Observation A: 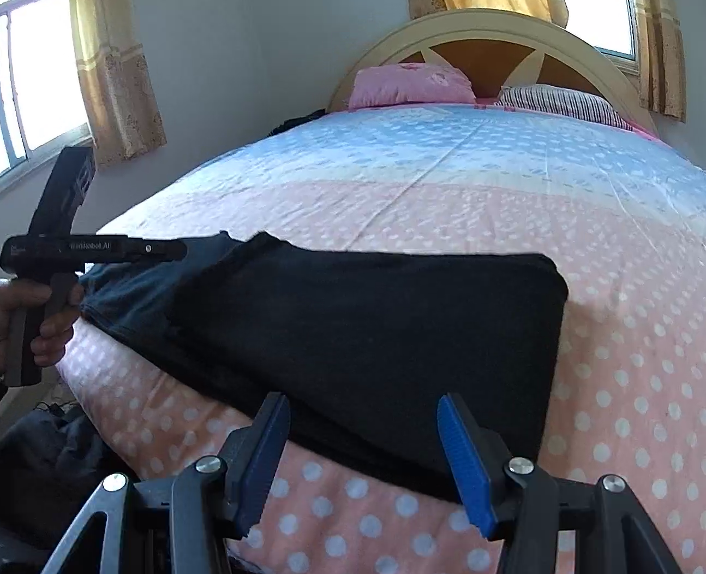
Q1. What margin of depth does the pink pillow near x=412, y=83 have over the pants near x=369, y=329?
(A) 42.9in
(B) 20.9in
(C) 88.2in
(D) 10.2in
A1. A

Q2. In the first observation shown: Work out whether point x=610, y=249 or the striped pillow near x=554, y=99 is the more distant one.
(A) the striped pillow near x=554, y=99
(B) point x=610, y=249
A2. A

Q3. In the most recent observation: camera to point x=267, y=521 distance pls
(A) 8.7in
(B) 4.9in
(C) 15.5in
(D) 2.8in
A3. B

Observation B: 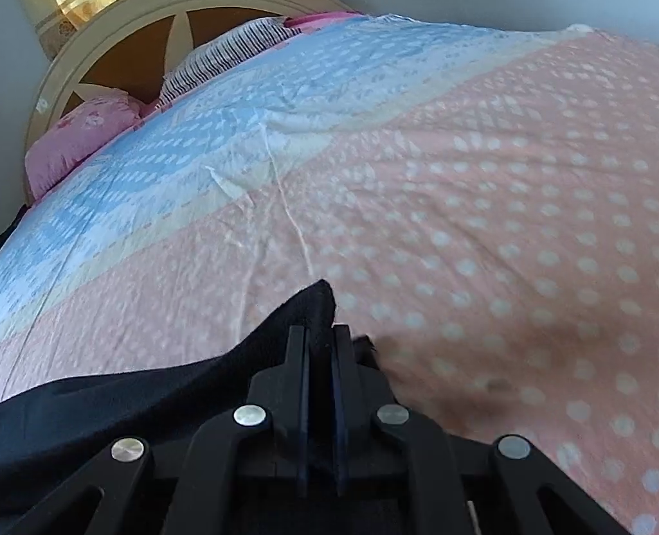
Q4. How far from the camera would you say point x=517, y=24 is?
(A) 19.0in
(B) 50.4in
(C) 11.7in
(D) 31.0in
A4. B

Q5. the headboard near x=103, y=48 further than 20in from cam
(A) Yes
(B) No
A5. A

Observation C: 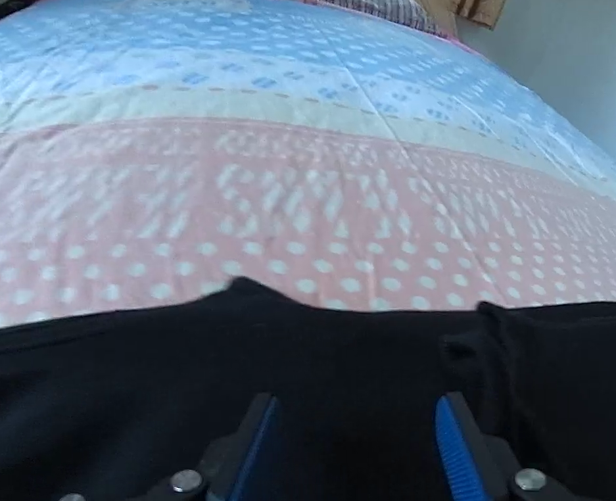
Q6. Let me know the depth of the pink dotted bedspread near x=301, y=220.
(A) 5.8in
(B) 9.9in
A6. B

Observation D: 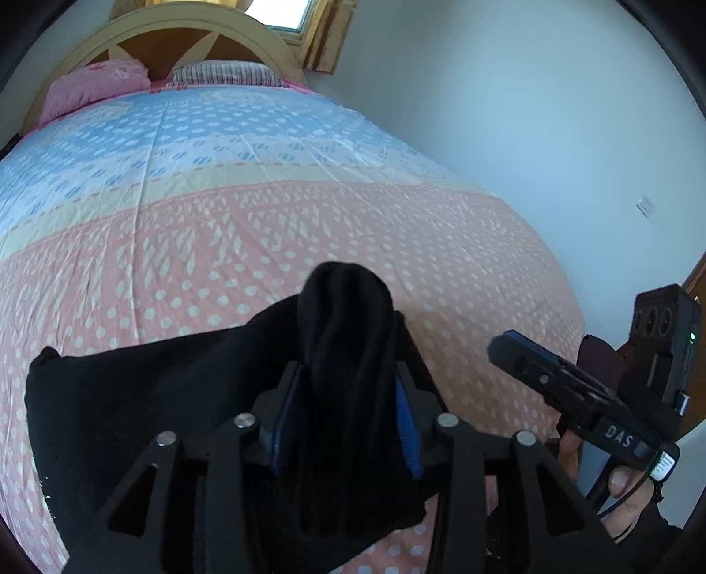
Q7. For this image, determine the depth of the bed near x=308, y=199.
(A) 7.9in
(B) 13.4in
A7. B

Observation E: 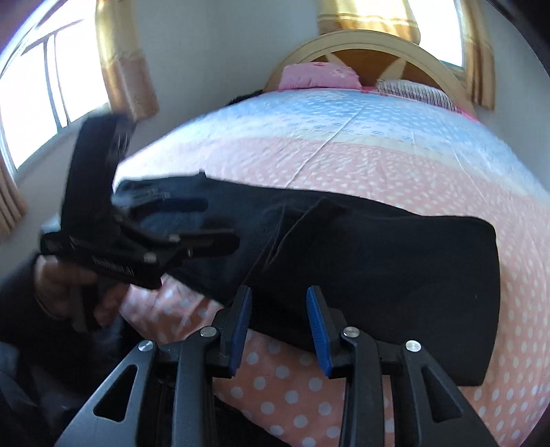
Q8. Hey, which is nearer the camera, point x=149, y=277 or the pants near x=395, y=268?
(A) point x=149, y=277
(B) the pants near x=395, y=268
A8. A

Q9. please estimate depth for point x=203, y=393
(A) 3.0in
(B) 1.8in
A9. B

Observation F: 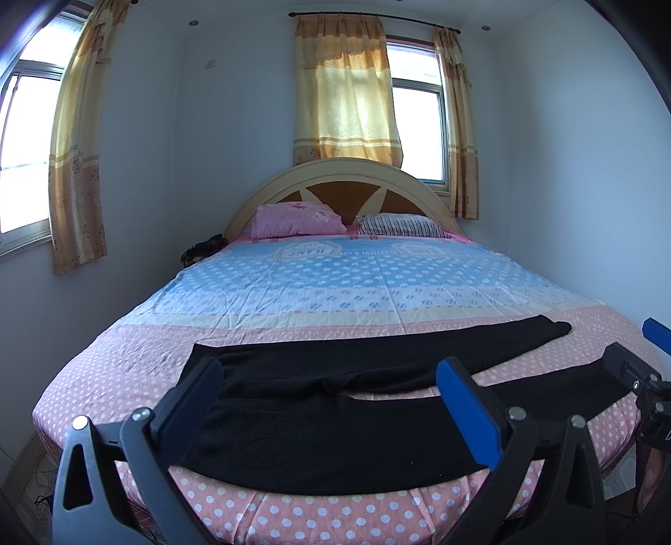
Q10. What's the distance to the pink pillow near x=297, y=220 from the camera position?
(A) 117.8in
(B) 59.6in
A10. B

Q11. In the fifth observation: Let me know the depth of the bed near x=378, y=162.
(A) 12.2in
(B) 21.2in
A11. A

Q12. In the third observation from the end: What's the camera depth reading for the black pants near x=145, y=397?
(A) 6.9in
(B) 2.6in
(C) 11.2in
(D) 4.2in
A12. D

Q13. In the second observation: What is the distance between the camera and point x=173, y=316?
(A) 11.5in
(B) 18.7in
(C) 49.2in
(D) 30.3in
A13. A

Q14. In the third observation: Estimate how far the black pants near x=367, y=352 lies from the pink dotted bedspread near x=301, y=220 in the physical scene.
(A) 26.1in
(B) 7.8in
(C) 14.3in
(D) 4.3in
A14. D

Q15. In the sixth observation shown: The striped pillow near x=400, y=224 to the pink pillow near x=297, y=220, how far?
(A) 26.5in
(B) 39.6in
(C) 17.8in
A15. A

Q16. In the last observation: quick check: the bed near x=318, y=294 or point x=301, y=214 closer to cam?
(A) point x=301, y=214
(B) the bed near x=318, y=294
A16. B

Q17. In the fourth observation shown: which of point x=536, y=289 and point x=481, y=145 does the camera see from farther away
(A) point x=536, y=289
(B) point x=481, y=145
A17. B

